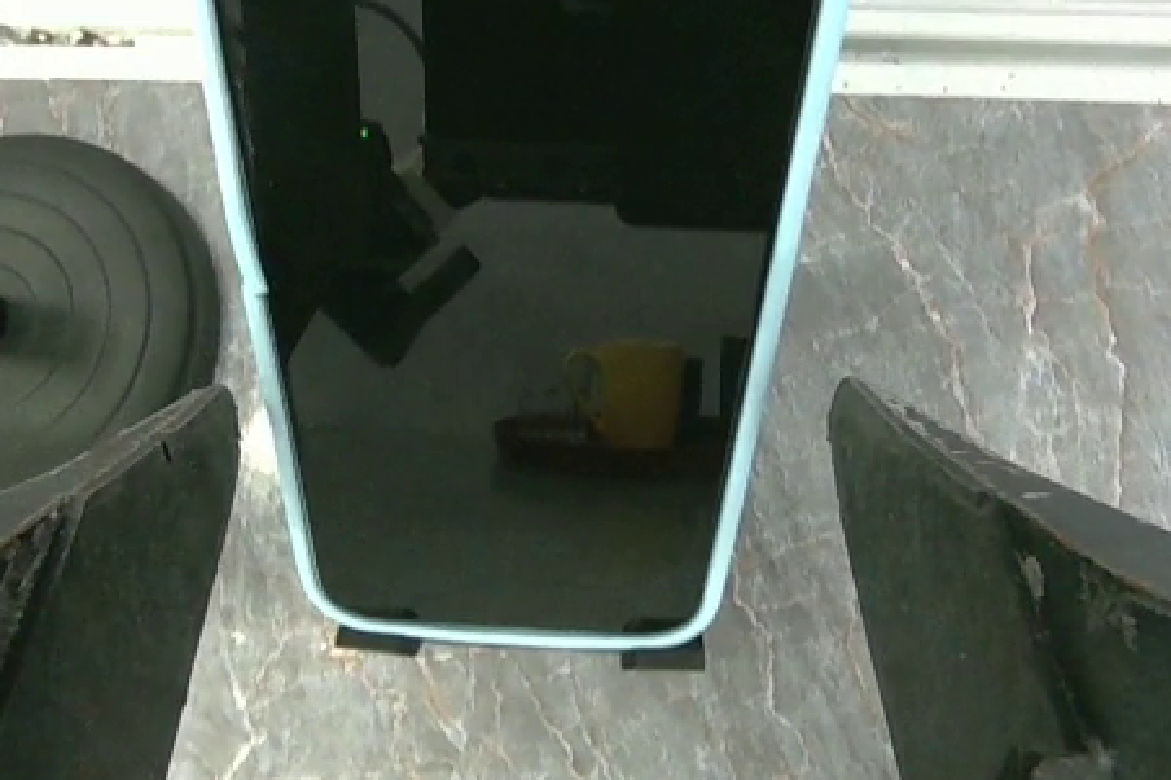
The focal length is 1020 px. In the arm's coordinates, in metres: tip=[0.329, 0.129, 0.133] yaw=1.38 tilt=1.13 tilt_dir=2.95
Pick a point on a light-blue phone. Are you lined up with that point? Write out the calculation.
Light-blue phone: pixel (516, 182)
Where the gripper would land if lowered straight down: (532, 418)
Error right in the image ~ -0.001 m
Error up in the image ~ 0.026 m
Image right, in the arm's axes = (cos(yaw), sin(yaw)) = (cos(1.38), sin(1.38)) = (0.190, 0.982)
Image up, in the arm's axes = (-sin(yaw), cos(yaw)) = (-0.982, 0.190)
Move = error right * image right + error up * image up = -0.001 * (0.190, 0.982) + 0.026 * (-0.982, 0.190) = (-0.026, 0.004) m
New position = tip + move = (0.329, 0.129) + (-0.026, 0.004) = (0.303, 0.133) m
Distance to move = sqrt((-0.026)**2 + 0.004**2) = 0.026 m
Lined up (within 0.02 m)? 0.026 >= 0.02, so no
